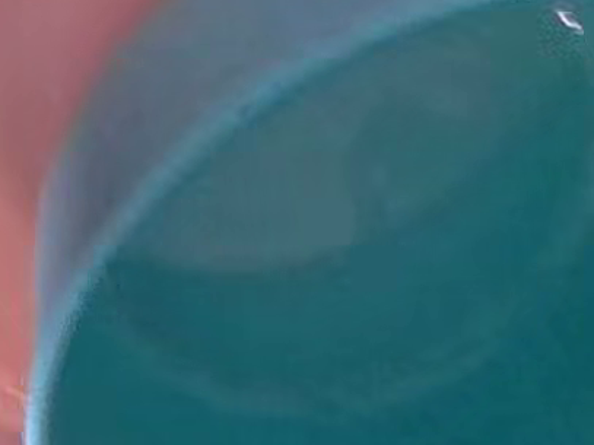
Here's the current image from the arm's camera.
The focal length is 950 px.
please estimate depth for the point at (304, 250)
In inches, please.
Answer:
Approximately 7 in.
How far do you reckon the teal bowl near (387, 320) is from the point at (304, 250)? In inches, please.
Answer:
My estimate is 1 in.
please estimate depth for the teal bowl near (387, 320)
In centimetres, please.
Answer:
Close to 18 cm.
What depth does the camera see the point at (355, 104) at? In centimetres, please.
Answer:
The depth is 16 cm.
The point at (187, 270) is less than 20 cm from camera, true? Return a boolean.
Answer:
True
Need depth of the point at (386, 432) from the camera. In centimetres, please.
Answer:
Around 18 cm.
